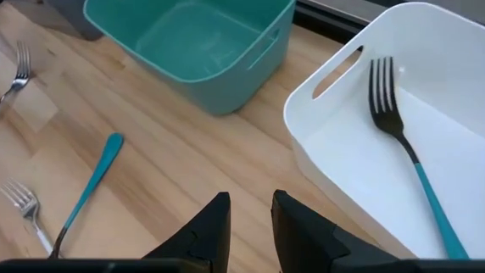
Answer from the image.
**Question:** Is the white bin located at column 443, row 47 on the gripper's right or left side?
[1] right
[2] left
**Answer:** 1

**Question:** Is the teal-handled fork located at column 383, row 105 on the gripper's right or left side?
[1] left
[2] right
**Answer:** 2

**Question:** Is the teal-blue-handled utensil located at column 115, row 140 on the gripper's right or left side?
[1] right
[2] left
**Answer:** 2

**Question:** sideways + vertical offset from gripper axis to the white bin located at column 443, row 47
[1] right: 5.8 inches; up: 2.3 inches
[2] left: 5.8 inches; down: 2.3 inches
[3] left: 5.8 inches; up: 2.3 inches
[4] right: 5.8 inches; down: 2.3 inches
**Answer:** 1

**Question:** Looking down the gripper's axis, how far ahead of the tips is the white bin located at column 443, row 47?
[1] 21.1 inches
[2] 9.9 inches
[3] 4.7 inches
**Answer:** 3

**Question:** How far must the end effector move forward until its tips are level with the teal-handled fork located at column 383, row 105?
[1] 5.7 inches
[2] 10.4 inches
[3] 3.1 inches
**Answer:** 1

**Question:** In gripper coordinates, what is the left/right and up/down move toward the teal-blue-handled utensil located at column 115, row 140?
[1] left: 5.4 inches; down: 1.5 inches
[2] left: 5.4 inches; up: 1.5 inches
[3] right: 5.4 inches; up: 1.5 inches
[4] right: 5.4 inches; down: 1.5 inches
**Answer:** 1

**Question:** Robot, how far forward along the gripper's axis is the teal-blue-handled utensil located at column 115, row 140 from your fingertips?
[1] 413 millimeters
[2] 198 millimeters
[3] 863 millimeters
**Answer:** 2

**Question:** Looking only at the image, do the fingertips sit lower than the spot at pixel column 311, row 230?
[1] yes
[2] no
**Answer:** 2

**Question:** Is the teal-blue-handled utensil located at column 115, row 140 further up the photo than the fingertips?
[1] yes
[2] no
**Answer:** 1

